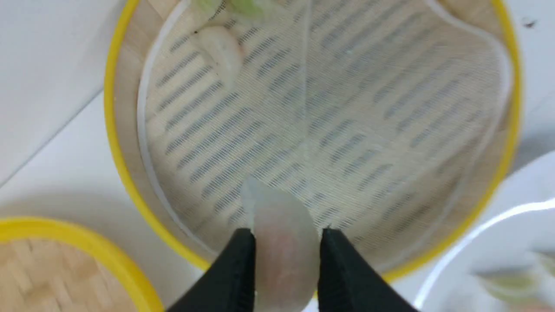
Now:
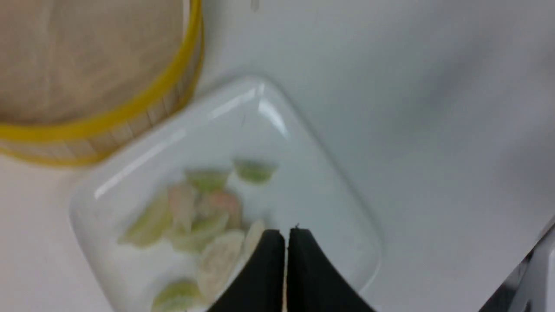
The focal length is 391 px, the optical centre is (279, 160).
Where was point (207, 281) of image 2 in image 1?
out of view
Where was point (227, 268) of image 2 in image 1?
out of view
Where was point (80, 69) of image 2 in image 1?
[360, 195]
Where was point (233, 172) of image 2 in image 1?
[543, 272]
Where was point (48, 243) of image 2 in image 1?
out of view
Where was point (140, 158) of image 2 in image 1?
[429, 276]
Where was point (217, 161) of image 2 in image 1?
[522, 261]
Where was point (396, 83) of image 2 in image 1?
out of view
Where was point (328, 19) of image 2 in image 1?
out of view
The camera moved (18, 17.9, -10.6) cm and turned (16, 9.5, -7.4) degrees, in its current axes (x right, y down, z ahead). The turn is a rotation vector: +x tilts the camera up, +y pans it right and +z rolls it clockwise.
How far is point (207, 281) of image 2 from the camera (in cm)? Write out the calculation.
Same point in image 1: out of view, so can't triangulate
Estimated depth ≈ 35.3 cm
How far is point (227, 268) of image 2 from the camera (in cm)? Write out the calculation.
Same point in image 1: out of view, so can't triangulate
Estimated depth ≈ 35.9 cm
